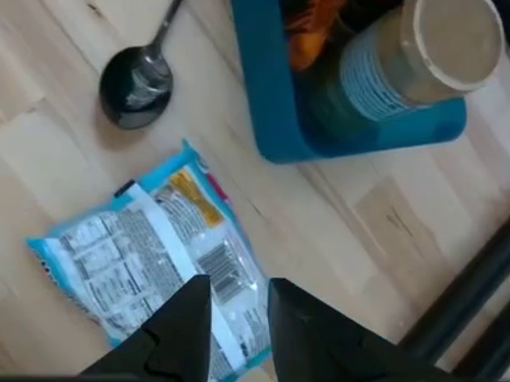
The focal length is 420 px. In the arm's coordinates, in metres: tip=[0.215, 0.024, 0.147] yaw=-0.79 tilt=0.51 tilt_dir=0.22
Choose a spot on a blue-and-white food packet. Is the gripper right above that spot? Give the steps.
Blue-and-white food packet: pixel (149, 262)
Going straight down, the gripper lands at: (158, 273)
Error right in the picture ≈ -0.004 m
Error up in the picture ≈ 0.006 m
Picture right, in the arm's axes = (cos(yaw), sin(yaw)) = (cos(-0.79), sin(-0.79)) = (0.704, -0.710)
Picture up, in the arm's axes = (-sin(yaw), cos(yaw)) = (0.710, 0.704)
Move = error right × picture right + error up × picture up = -0.004 × (0.704, -0.710) + 0.006 × (0.710, 0.704) = (0.001, 0.007) m
New position = tip + move = (0.215, 0.024) + (0.001, 0.007) = (0.216, 0.031) m
Length of the move = √(0.001² + 0.007²) = 0.007 m
Lined up (within 0.02 m)? 0.007 < 0.02, so yes
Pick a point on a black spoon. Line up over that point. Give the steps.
Black spoon: pixel (135, 80)
Going straight down, the gripper lands at: (158, 273)
Error right in the picture ≈ -0.012 m
Error up in the picture ≈ 0.112 m
Picture right, in the arm's axes = (cos(yaw), sin(yaw)) = (cos(-0.79), sin(-0.79)) = (0.704, -0.710)
Picture up, in the arm's axes = (-sin(yaw), cos(yaw)) = (0.710, 0.704)
Move = error right × picture right + error up × picture up = -0.012 × (0.704, -0.710) + 0.112 × (0.710, 0.704) = (0.071, 0.087) m
New position = tip + move = (0.215, 0.024) + (0.071, 0.087) = (0.286, 0.111) m
Length of the move = √(0.071² + 0.087²) = 0.112 m
Lined up before moving (within 0.02 m)? 0.112 ≥ 0.02, so no
